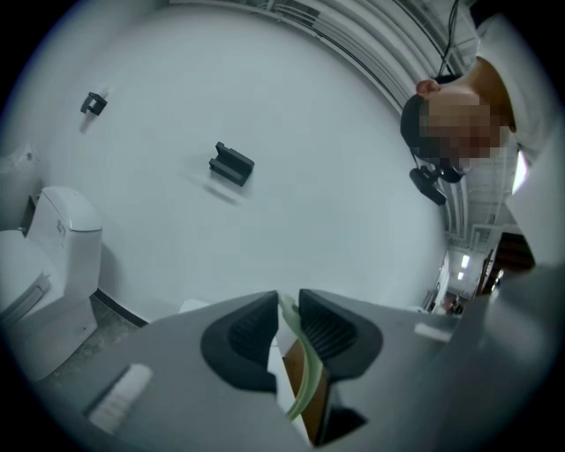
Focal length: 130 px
**Question:** Estimate the distance between the camera and the spot at <194, 215>. Give it in centimetres.
**Answer:** Roughly 52.6 cm.

**Question:** I'd like the distance from the camera to the spot at <290, 235>. Give it in centimetres.
**Answer:** Its depth is about 66.9 cm.

**Question:** how far is the spot at <228, 143> from the spot at <290, 235> in real life
Give it in centimetres.
**Answer:** Around 54.2 cm, point to point.

